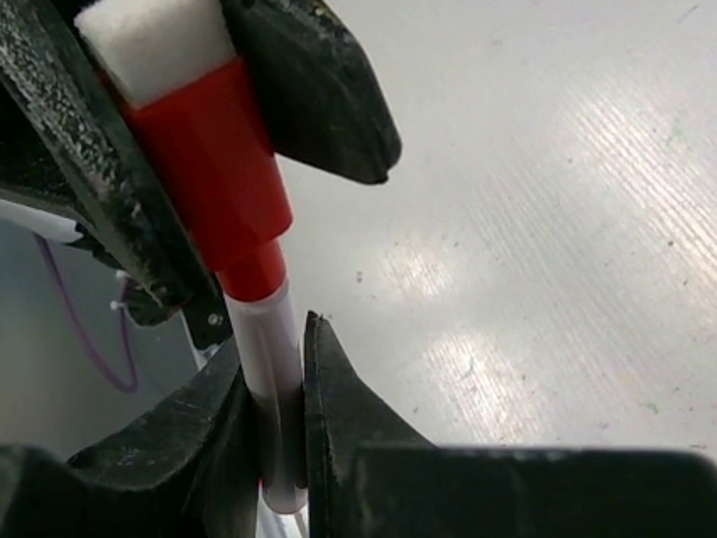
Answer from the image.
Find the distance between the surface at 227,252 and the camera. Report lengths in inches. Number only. 3.2
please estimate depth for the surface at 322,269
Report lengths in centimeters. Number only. 56.0
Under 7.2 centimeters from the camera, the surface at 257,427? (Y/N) N
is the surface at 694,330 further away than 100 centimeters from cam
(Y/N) N
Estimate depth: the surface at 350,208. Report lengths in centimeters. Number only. 55.9
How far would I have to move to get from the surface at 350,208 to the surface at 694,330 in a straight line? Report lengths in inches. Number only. 10.5
